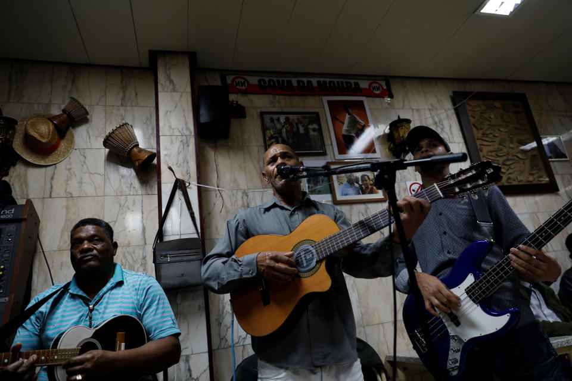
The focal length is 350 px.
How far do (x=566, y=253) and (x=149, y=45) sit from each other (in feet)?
16.6

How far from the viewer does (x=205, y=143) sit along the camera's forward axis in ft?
11.6

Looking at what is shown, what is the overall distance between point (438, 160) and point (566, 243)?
12.8ft

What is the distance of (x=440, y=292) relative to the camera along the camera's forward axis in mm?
1787

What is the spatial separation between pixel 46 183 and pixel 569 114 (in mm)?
6282

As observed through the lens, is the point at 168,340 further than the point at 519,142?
No

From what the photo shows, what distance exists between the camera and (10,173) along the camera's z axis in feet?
9.96

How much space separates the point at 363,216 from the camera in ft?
11.8

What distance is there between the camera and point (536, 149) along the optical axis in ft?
14.4

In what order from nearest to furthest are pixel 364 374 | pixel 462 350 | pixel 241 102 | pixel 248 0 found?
pixel 462 350 < pixel 364 374 < pixel 248 0 < pixel 241 102

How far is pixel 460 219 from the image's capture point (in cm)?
197

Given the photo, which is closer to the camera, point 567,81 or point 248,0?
point 248,0

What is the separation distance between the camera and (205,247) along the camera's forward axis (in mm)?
3119

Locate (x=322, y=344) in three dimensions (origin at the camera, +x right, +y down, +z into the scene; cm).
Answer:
(17, 74, 168)

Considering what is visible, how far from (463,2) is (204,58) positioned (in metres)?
2.66

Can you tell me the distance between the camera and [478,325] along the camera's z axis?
169 centimetres

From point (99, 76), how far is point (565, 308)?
16.5ft

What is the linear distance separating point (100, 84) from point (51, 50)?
0.50 meters

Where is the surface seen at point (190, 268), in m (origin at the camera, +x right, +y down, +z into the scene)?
(-0.74, 0.61, 2.71)

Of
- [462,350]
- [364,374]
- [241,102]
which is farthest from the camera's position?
[241,102]

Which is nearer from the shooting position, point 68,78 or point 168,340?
point 168,340

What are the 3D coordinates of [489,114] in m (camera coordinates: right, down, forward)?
(2.55, -0.96, 4.39)

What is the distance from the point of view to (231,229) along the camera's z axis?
208 centimetres
